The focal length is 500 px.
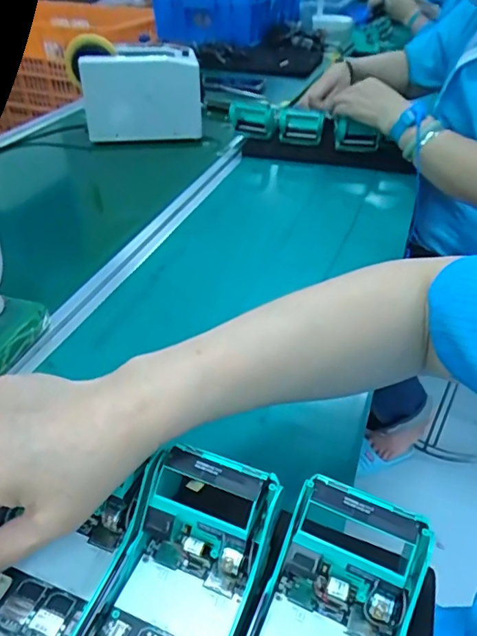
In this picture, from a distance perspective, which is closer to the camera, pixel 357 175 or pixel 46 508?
pixel 46 508

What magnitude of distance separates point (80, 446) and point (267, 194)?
2.303 feet

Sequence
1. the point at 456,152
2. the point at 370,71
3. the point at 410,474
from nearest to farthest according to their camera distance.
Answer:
the point at 456,152, the point at 370,71, the point at 410,474

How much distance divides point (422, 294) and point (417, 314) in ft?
0.045

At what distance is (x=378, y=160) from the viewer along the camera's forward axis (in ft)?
3.119

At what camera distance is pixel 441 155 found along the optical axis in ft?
2.450

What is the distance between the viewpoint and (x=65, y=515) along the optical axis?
0.259 meters

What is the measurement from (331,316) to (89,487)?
179mm

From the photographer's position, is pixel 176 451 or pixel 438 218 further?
pixel 438 218

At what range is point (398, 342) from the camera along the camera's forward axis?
0.333 metres

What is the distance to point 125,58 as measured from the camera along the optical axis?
0.922 meters

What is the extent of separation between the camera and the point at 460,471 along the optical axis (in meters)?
1.221

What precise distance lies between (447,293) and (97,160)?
0.876 meters

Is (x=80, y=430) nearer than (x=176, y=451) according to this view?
Yes

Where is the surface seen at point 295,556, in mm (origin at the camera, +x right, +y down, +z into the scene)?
(33, 138, 290)

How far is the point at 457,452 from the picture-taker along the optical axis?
1242 mm

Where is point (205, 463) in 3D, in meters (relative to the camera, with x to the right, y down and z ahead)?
(-0.020, 0.087, 0.301)

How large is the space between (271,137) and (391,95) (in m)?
0.234

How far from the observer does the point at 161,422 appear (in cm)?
28.1

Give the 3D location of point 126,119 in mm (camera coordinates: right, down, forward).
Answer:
(-214, -381, 962)

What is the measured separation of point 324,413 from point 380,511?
0.139m

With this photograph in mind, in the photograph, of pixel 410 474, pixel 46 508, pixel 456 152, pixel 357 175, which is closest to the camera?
pixel 46 508

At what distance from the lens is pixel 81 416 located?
0.272 metres
